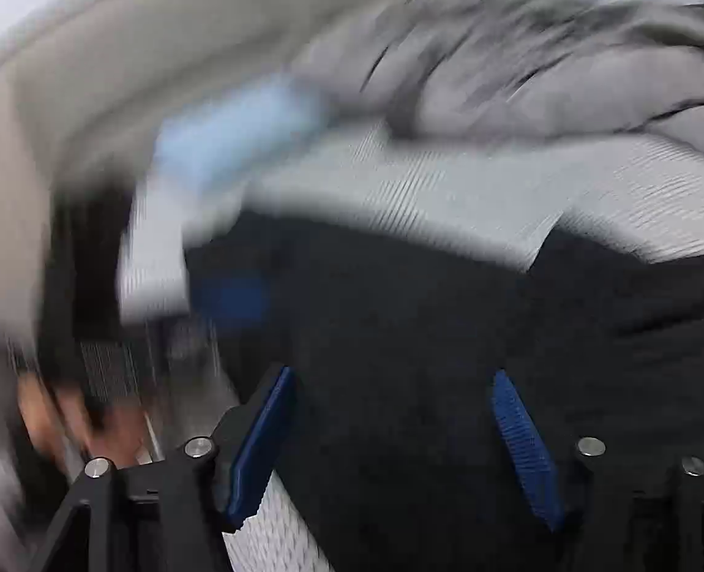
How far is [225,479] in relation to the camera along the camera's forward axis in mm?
66

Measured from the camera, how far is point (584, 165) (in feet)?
1.40

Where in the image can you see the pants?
(593, 360)

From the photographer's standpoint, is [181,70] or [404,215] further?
[181,70]

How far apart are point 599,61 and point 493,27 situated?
0.959ft

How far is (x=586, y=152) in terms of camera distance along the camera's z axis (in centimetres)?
45.7

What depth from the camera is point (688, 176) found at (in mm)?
326

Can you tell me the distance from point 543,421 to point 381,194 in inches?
19.09

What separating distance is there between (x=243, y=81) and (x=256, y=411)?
1366mm

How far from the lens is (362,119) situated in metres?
0.81

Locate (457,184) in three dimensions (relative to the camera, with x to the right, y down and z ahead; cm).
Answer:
(14.5, -14.0, 49.1)

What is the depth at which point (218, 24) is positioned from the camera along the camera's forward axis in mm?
1061

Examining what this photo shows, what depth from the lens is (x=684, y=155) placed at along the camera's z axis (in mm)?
361

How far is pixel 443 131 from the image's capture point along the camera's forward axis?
2.015 feet

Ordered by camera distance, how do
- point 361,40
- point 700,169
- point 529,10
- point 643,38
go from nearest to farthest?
point 700,169
point 643,38
point 529,10
point 361,40

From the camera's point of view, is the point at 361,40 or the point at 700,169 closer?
the point at 700,169

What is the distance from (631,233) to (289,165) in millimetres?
683

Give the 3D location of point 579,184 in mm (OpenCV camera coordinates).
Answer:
(285, -128, 398)
